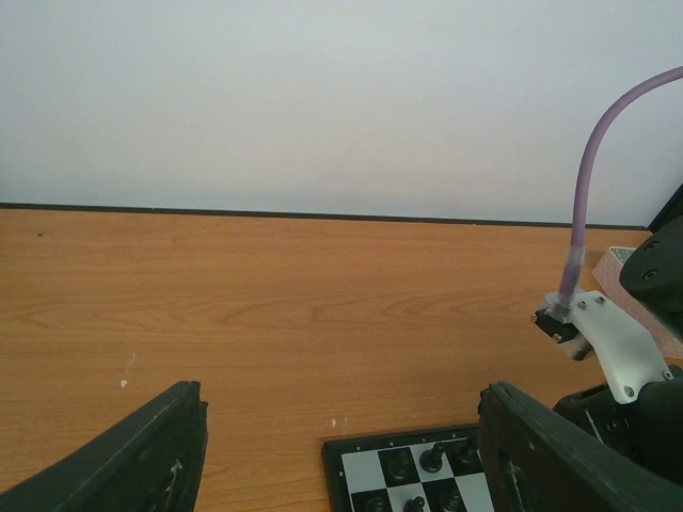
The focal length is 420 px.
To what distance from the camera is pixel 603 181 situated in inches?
30.08

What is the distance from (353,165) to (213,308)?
12.48 inches

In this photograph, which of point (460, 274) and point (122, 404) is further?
point (460, 274)

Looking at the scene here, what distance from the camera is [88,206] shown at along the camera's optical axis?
632 mm

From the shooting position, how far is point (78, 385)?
39.2 cm

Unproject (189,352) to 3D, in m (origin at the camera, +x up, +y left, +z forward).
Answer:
(-0.101, 0.157, 0.440)

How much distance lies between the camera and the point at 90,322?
0.449m

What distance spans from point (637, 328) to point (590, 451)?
0.781 feet

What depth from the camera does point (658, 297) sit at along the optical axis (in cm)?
16.7

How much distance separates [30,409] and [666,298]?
47.0cm

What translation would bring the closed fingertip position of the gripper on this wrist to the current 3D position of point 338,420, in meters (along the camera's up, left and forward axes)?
(-0.125, 0.001, 0.312)

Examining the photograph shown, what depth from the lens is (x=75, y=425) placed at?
36.4 cm

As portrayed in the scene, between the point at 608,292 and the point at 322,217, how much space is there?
0.458 meters

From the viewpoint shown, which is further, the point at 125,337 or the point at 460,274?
the point at 460,274

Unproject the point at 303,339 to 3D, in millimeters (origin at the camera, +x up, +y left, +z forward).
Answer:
(-94, 39, 476)

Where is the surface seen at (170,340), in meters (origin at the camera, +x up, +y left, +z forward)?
(-0.090, 0.180, 0.447)

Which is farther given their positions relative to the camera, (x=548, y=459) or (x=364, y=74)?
(x=364, y=74)

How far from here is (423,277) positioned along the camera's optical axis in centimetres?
59.3

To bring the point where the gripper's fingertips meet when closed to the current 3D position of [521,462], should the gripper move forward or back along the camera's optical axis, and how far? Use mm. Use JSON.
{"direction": "back", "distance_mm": 22}

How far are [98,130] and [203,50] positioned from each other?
18.4cm

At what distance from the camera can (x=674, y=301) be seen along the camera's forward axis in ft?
0.535

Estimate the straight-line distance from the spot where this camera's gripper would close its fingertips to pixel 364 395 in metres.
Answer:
0.355

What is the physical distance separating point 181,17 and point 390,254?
0.406 m

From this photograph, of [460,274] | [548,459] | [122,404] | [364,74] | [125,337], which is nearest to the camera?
[548,459]

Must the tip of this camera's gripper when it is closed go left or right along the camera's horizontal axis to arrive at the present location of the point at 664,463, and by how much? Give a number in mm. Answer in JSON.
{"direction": "right", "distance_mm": 162}

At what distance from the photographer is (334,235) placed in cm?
63.8

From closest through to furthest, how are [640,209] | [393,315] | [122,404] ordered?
[122,404] → [393,315] → [640,209]
